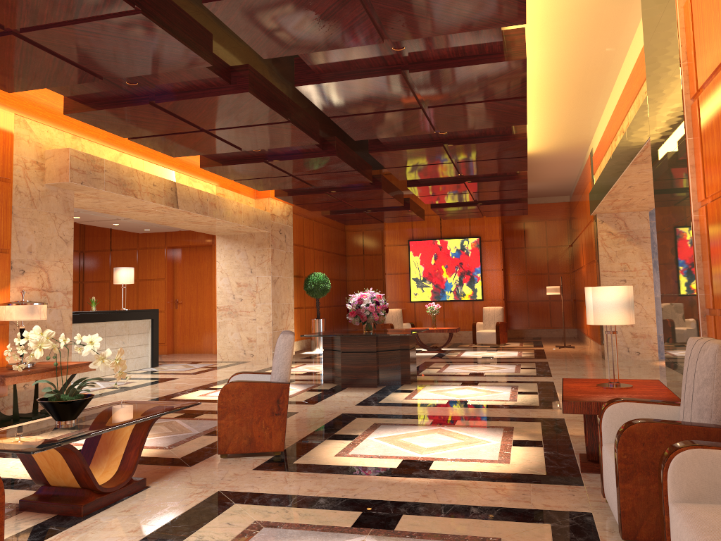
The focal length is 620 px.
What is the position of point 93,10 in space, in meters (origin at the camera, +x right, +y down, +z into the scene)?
(-1.87, -1.64, 4.38)

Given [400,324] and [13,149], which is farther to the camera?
[400,324]

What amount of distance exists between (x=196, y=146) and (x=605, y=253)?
7732 millimetres

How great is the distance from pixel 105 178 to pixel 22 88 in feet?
8.06

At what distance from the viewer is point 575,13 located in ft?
21.6

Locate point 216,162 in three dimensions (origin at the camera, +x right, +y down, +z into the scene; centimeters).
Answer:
(-217, -125, 941)

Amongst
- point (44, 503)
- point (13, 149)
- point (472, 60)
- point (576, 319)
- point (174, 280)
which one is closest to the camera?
point (44, 503)

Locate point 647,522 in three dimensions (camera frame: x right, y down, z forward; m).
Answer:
(1.36, 1.31, 2.96)

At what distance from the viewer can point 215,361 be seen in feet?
44.1

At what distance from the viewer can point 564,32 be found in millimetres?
7075

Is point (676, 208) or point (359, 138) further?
point (359, 138)

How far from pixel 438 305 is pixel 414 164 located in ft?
18.1

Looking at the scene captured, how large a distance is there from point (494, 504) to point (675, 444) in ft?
4.44

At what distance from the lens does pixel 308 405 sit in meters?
7.35

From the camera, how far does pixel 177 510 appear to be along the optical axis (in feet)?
12.1

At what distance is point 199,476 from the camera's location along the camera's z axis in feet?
14.5

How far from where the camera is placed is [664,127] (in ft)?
18.0

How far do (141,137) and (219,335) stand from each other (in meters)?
6.77

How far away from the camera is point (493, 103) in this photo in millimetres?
6681

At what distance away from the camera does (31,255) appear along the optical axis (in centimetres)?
741

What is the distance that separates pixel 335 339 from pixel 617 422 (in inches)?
233

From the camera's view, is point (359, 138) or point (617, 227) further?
point (617, 227)

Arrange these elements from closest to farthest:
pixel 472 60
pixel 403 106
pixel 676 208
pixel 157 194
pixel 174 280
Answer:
pixel 676 208, pixel 472 60, pixel 403 106, pixel 157 194, pixel 174 280
